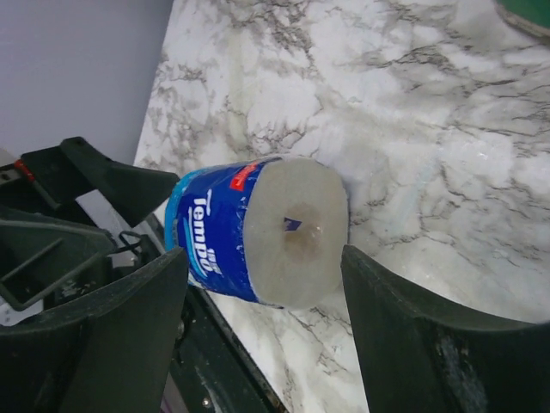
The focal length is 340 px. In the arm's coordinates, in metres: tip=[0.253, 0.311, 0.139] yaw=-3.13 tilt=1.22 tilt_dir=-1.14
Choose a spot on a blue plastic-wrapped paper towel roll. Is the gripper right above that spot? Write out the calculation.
Blue plastic-wrapped paper towel roll: at (260, 225)
Spot straight below the gripper: (402, 255)
Gap right in the image ≈ -0.036 m
Gap up in the image ≈ 0.017 m
Image right, in the arm's axes = (cos(yaw), sin(yaw)) = (cos(-3.13), sin(-3.13)) = (-1.000, -0.012)
Image up, in the arm's axes = (-sin(yaw), cos(yaw)) = (0.012, -1.000)
Move = gap right × image right + gap up × image up = -0.036 × (-1.000, -0.012) + 0.017 × (0.012, -1.000) = (0.036, -0.017) m
Goal = tip + move = (0.253, 0.311) + (0.036, -0.017) = (0.289, 0.294) m
Length of the move = √(0.036² + (-0.017)²) = 0.040 m
Lined up (within 0.02 m)? 0.040 ≥ 0.02, so no
